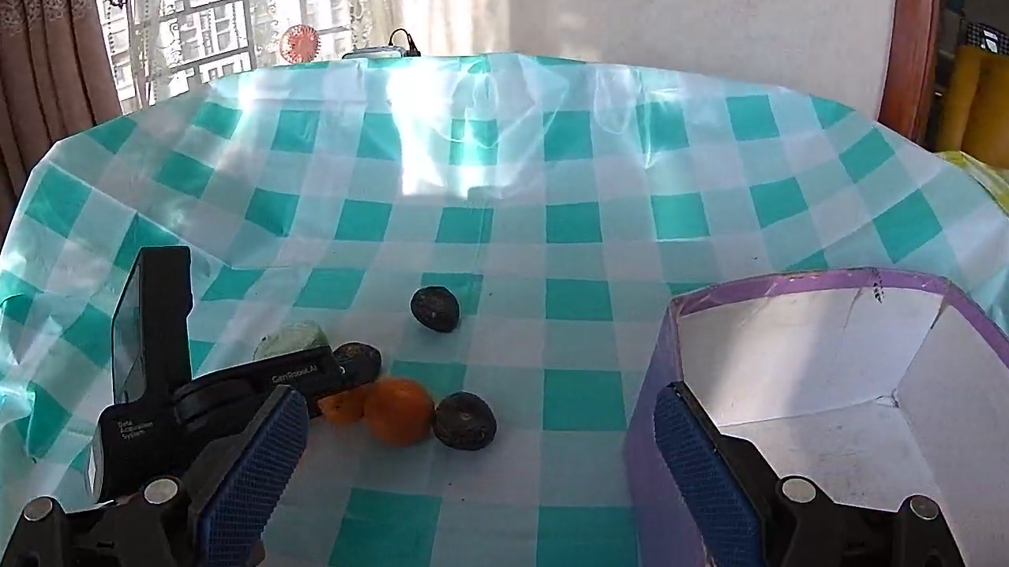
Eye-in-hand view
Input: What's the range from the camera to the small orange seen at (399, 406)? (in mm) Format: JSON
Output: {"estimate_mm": 282}
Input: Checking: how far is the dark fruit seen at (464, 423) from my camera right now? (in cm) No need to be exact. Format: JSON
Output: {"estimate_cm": 28}
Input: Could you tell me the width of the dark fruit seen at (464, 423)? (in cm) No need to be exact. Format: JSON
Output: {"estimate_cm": 4}
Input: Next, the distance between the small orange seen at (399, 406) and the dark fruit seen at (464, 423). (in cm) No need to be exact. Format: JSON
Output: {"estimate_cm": 4}
